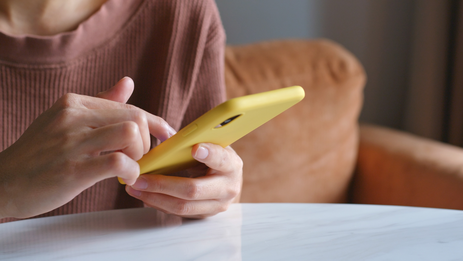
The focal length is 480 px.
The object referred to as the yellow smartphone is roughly 0.140 metres long.
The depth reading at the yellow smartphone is 0.332 metres.
